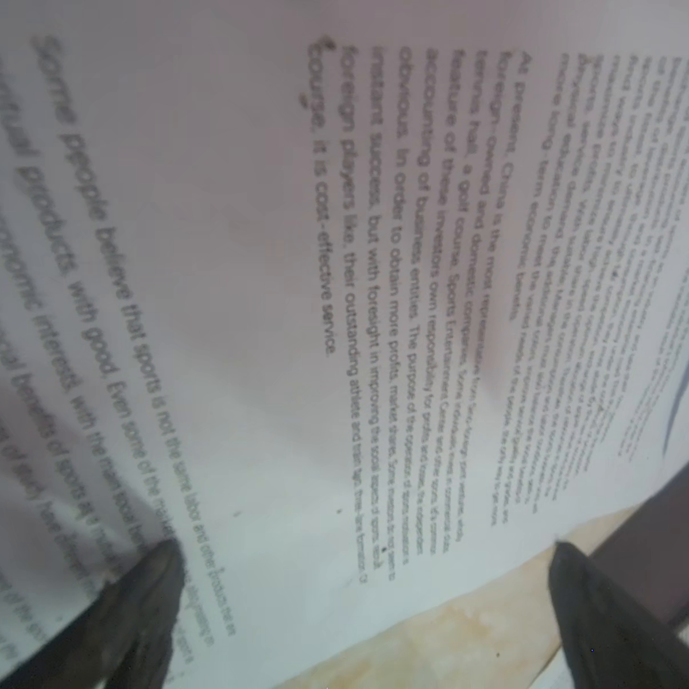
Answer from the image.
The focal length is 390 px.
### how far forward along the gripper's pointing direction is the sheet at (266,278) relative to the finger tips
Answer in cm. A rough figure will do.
1

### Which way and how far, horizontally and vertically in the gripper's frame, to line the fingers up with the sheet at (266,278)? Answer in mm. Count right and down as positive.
(-18, -65)

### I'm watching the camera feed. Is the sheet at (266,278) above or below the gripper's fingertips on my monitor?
above

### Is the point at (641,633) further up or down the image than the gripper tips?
down

